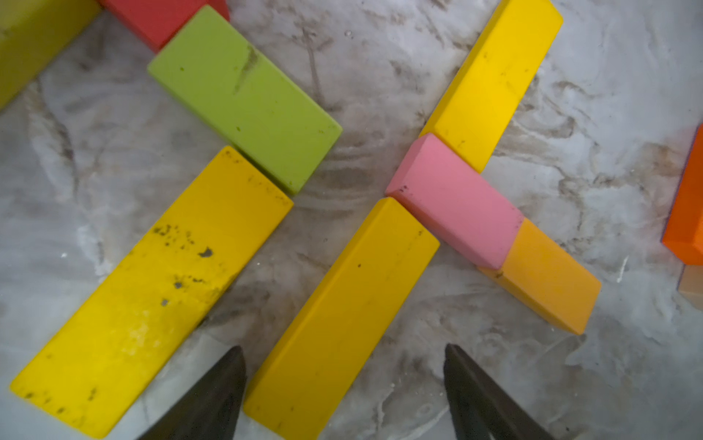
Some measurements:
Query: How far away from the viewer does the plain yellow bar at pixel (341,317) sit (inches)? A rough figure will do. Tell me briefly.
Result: Roughly 4 inches.
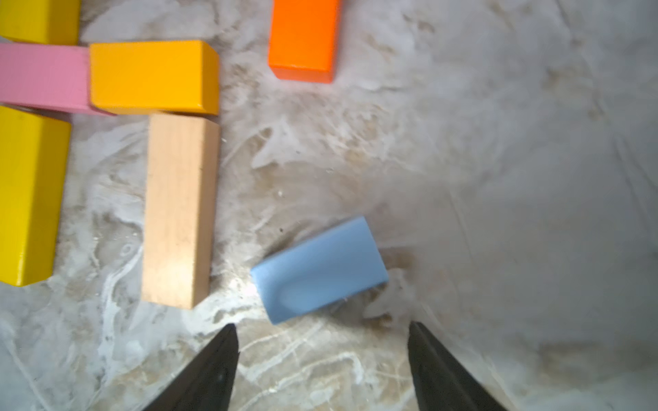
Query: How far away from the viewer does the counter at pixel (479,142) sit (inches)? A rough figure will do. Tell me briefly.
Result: Roughly 4 inches.
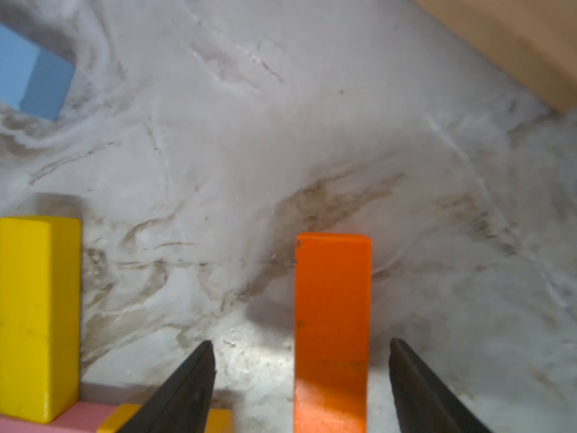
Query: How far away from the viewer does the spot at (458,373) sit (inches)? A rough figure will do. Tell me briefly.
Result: Roughly 4 inches.
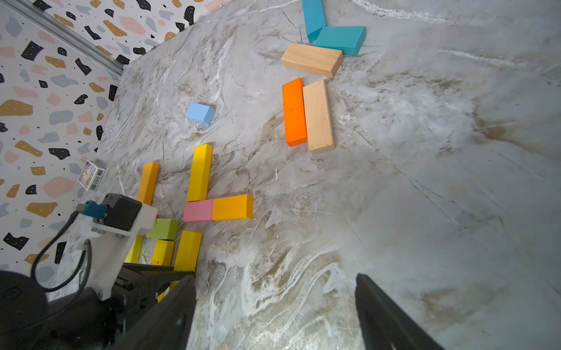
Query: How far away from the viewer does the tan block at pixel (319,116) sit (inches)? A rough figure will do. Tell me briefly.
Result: Roughly 10 inches.
